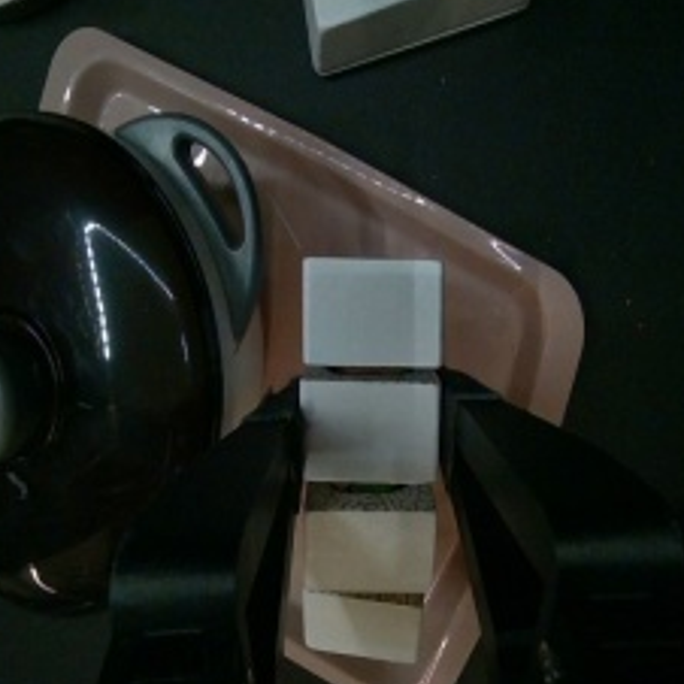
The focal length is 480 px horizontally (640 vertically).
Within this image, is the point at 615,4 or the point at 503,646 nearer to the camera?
the point at 503,646

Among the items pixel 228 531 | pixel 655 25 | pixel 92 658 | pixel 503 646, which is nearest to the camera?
pixel 228 531

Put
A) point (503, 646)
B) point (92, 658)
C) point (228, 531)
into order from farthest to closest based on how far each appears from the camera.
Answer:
point (92, 658) → point (503, 646) → point (228, 531)

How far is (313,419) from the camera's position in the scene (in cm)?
12.2

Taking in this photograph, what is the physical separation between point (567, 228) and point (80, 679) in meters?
0.271

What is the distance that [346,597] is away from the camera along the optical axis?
12.5 cm

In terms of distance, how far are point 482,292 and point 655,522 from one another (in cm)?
12.4

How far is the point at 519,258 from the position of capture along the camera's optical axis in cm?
18.3

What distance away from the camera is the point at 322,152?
0.188 meters

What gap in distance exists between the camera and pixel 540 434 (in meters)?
0.097

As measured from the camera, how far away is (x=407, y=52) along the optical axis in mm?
188

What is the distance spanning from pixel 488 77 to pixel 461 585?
15.6cm

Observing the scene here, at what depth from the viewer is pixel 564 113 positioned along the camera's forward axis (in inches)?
7.14

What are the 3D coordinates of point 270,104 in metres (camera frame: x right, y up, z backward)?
(-0.029, 0.073, -0.194)

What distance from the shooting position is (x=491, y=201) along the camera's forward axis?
0.616ft

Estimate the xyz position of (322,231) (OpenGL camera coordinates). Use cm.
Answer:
(-0.8, 3.4, -19.7)

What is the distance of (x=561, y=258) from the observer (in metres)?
0.187

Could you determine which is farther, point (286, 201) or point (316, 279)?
point (286, 201)

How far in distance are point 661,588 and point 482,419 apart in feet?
0.135

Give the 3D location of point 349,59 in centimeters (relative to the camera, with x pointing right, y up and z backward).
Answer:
(0.3, 8.4, -18.7)

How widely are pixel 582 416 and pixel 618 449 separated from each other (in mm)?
18

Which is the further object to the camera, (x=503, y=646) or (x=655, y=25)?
(x=655, y=25)

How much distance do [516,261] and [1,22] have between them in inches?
9.30
